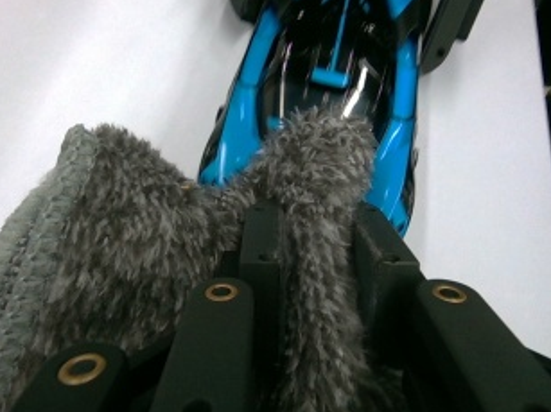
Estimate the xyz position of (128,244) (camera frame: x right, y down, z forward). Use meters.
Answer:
(-0.034, 0.009, 0.090)

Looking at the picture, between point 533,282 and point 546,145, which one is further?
point 546,145

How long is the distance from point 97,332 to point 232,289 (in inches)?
1.47

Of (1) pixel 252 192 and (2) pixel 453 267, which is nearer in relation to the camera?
(1) pixel 252 192

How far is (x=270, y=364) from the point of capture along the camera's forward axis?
0.074m

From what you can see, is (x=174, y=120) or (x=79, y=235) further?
(x=174, y=120)

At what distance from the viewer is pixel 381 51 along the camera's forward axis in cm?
14.0

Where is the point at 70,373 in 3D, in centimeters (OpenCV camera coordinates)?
(-2.9, 2.4, 5.4)

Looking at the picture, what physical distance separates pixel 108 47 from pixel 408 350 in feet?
0.542

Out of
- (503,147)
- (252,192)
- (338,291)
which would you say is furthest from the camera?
(503,147)

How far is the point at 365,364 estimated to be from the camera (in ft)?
0.235

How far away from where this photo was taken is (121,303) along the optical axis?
87 mm

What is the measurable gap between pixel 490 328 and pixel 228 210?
0.199 ft

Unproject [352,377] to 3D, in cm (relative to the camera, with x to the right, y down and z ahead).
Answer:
(1.4, 3.0, 6.8)

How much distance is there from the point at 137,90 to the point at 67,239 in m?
0.091

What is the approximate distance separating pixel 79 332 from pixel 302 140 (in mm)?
66

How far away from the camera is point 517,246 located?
0.141 meters

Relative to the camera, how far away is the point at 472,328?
60 mm

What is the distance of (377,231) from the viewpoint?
81 mm

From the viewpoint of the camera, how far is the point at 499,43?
0.179 m

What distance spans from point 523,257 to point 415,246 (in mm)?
40

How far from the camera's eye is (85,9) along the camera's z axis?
0.174 meters

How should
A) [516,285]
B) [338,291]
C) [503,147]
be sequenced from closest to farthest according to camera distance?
[338,291] < [516,285] < [503,147]
